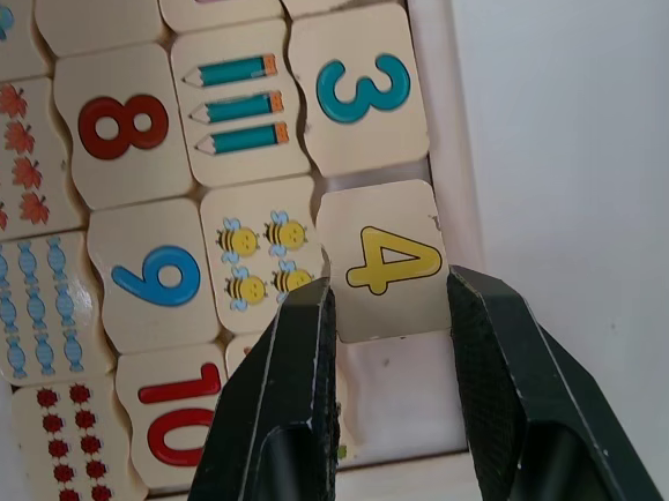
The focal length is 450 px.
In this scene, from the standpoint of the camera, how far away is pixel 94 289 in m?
0.110

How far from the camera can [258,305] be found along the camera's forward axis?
10.9cm

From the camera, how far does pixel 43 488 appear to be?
11.8 centimetres

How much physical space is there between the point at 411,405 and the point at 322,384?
0.053 meters

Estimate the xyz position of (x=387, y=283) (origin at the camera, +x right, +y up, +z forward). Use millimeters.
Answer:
(11, -7, 96)

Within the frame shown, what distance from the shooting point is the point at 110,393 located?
0.113m

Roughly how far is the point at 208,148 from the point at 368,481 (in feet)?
0.306

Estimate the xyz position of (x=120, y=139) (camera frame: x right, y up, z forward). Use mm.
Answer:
(-50, 26, 105)

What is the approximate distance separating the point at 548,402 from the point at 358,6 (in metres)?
0.089

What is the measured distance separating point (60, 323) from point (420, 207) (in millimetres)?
92

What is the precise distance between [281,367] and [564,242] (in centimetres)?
7.7

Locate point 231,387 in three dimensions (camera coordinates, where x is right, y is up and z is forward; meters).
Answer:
(-0.015, -0.020, 0.067)

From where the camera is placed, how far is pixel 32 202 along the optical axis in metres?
0.108

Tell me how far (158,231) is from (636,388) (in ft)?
0.408

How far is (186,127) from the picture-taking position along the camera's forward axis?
0.344 ft

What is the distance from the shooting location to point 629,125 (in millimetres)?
104

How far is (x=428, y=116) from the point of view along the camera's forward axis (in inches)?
4.11

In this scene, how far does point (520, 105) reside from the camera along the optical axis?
0.342 feet
